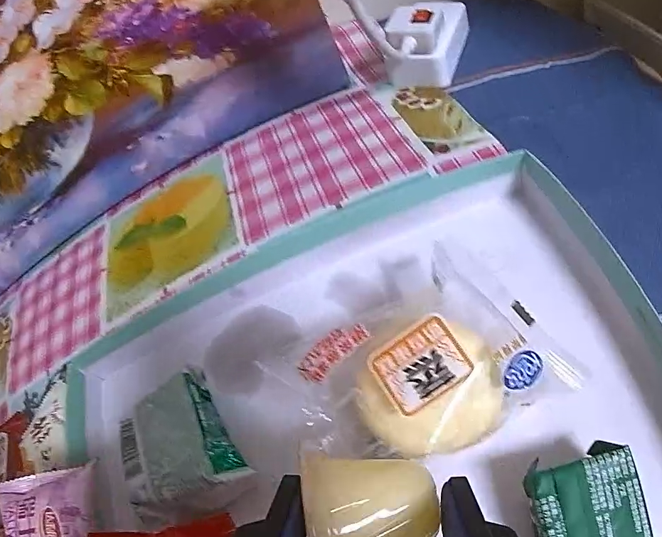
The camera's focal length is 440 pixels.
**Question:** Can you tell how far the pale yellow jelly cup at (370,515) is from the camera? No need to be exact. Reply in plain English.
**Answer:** The z-distance from the camera to the pale yellow jelly cup at (370,515) is 10 centimeters.

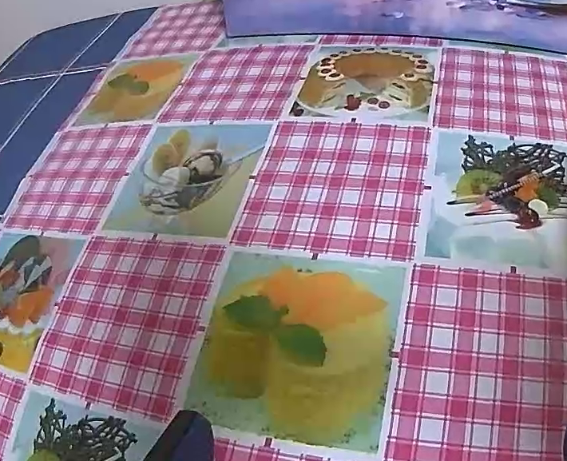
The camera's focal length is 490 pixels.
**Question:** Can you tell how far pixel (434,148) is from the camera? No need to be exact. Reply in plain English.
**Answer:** The z-distance from the camera to pixel (434,148) is 35 centimeters.

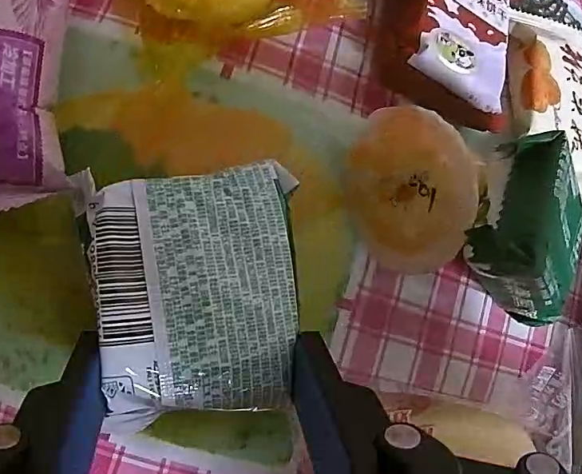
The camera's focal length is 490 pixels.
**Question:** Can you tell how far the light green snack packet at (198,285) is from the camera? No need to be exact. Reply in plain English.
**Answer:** The z-distance from the camera to the light green snack packet at (198,285) is 11 centimeters.

